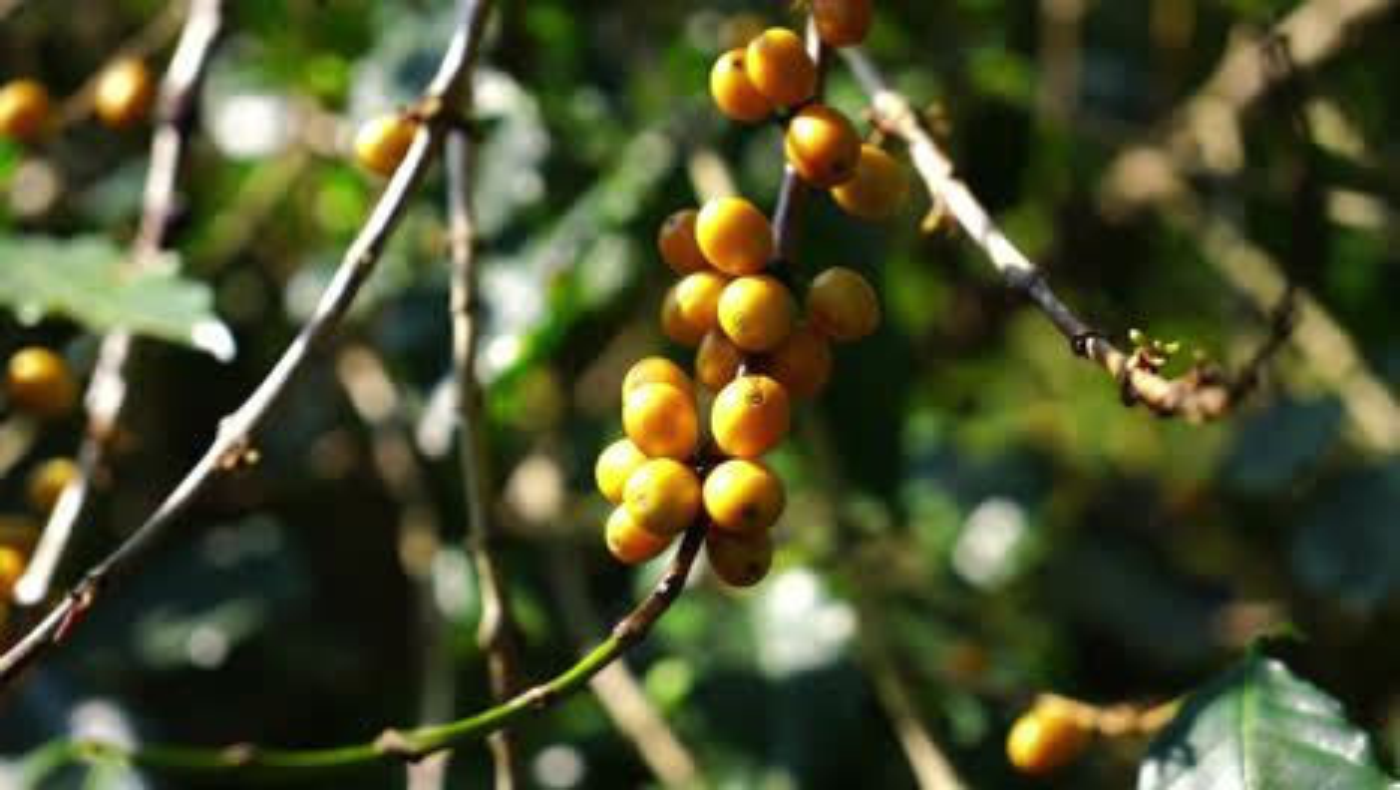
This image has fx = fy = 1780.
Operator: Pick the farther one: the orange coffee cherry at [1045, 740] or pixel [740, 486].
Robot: the orange coffee cherry at [1045, 740]
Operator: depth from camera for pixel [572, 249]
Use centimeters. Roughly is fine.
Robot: roughly 37 cm
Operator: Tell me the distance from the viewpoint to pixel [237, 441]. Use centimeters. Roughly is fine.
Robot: roughly 24 cm
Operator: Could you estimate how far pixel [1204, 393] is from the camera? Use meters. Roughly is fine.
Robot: roughly 0.19 m
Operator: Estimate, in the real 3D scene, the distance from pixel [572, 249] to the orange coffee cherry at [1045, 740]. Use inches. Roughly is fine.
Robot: roughly 6 in
